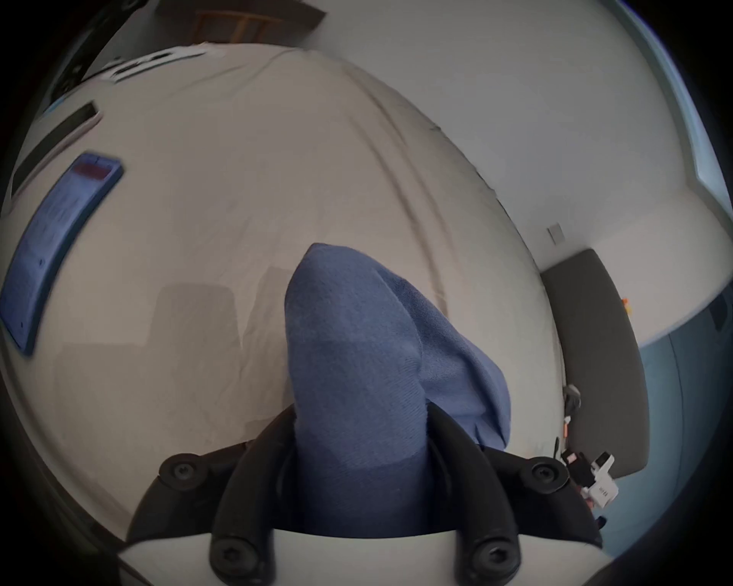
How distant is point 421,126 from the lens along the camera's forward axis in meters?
0.642

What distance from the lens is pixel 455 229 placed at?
349 millimetres

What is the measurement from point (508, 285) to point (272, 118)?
0.566 m

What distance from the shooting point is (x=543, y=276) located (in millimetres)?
1312

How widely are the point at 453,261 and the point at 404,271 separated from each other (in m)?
0.117

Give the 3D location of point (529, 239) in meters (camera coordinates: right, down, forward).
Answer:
(1.153, -0.386, 1.233)

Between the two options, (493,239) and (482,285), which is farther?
(493,239)

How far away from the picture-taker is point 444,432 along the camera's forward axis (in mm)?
64

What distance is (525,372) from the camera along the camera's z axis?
1.182ft

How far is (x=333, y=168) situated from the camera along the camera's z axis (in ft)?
0.677

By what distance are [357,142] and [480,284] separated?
0.958ft

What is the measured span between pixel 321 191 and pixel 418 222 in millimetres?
137

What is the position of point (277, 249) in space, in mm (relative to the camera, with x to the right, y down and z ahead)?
(-62, -31, 140)

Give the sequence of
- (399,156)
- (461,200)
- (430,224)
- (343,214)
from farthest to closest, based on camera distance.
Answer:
(461,200)
(399,156)
(430,224)
(343,214)

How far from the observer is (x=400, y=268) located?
0.688 feet

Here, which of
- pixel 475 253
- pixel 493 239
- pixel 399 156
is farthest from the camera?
pixel 493 239

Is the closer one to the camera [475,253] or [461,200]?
[475,253]

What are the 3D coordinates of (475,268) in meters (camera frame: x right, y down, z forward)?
(0.188, -0.045, 0.344)

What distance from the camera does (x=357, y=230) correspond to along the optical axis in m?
0.189

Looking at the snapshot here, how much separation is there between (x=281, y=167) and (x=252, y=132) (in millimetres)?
61

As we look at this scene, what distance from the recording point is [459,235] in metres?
0.352

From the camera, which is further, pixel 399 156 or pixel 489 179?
pixel 489 179

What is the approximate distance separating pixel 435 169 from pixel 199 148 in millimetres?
481
